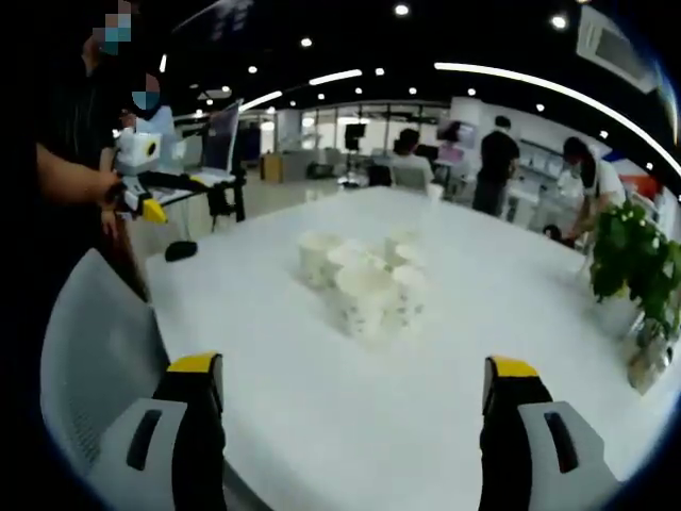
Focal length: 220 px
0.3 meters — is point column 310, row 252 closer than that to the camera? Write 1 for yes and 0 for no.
0
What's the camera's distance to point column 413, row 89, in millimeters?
4163 millimeters.
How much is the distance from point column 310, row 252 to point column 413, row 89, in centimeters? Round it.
574 centimeters.
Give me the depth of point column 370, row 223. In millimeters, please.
694 millimeters.
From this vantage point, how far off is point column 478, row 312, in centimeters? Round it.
34 centimeters.
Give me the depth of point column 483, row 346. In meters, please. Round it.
0.27 meters.
